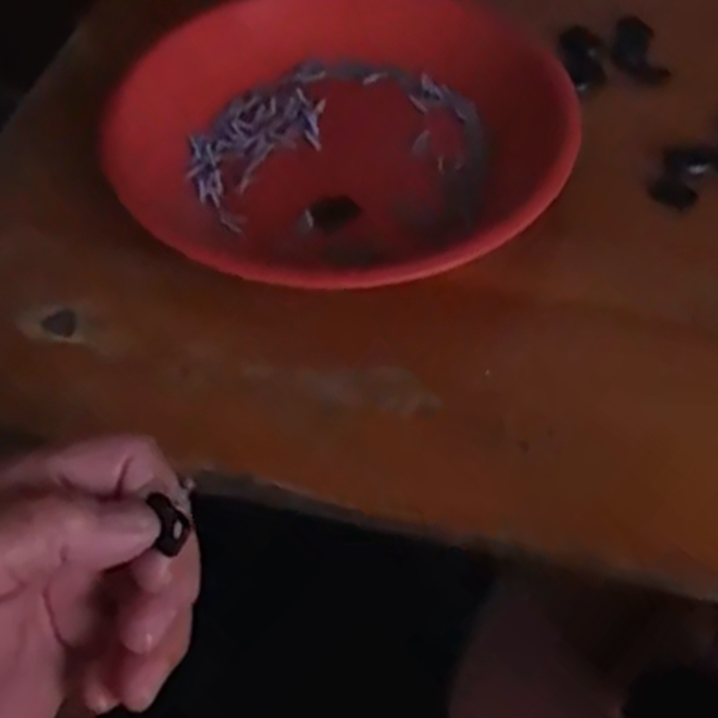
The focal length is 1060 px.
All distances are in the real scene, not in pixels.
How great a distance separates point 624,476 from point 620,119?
18.5 centimetres

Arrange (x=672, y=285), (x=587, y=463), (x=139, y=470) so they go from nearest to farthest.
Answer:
(x=139, y=470) < (x=587, y=463) < (x=672, y=285)

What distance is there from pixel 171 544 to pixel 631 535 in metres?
0.163

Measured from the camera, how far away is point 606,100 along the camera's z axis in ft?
1.583

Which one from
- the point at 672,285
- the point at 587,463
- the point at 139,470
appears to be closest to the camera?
the point at 139,470

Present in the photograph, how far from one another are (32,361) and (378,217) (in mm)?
150

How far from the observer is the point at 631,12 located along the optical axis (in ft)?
1.745

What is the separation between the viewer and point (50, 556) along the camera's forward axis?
0.895ft

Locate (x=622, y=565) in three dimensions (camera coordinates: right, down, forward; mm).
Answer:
(91, 71, 359)

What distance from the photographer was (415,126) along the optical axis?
0.481m

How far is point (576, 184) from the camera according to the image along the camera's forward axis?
0.448 metres

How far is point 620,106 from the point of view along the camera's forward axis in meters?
0.481

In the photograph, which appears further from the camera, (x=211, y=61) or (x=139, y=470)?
(x=211, y=61)

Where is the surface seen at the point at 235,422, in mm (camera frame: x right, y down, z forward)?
(-45, 23, 388)

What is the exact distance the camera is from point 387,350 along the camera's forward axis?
39.6 centimetres

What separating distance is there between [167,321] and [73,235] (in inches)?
2.51

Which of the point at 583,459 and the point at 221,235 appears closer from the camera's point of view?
the point at 583,459

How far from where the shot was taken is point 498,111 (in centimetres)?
46.6

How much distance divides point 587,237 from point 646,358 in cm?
6.1

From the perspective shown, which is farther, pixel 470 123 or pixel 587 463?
pixel 470 123

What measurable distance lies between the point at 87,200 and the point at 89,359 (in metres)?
0.080

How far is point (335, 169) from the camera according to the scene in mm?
463

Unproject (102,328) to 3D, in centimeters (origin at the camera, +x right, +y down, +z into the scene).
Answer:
(-10.0, -1.2, 41.4)
